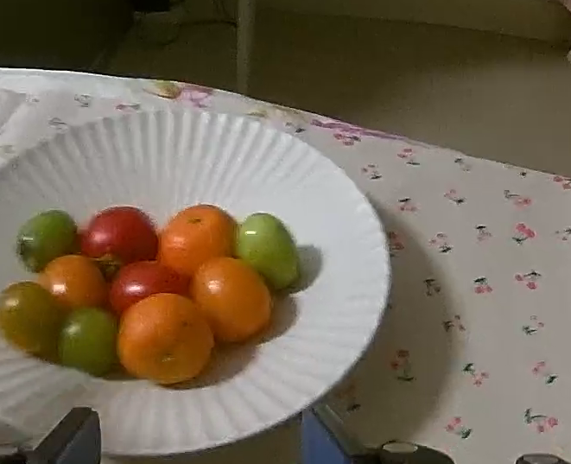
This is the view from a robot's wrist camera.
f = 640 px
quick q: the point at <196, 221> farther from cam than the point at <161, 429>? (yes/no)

yes

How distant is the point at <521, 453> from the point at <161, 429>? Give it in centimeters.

16.3

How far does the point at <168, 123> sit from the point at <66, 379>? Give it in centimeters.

16.5

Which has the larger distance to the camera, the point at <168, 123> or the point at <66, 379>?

point at <168, 123>

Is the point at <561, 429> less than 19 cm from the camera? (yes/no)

no

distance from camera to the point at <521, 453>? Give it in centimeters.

26.8

